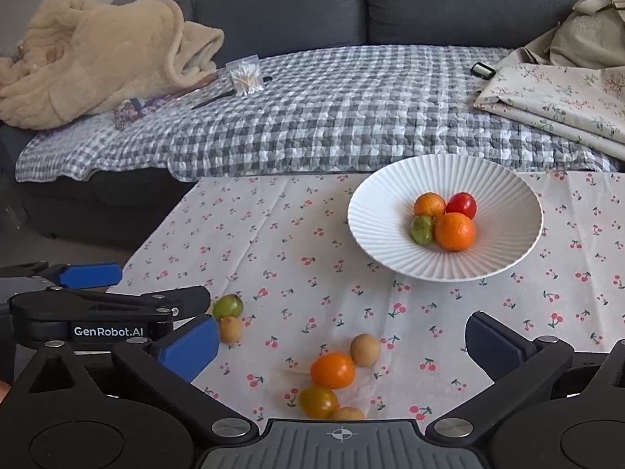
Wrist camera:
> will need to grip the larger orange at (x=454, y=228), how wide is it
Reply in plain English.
The larger orange at (x=454, y=228) is approximately 42 mm in width.
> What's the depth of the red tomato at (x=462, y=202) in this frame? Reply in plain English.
The depth of the red tomato at (x=462, y=202) is 409 mm.
